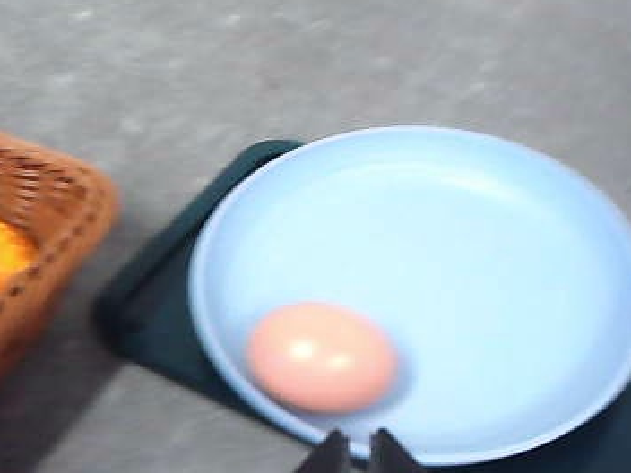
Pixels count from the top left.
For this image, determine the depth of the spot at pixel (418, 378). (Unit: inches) 13.3 in
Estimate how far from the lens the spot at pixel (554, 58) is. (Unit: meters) 0.540 m
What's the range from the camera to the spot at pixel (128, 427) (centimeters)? 33.4 cm
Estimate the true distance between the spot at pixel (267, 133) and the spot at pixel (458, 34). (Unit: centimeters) 17.0 cm
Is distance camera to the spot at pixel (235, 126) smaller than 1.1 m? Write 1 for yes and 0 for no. 1
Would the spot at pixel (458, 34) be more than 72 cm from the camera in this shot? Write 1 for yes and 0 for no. 0
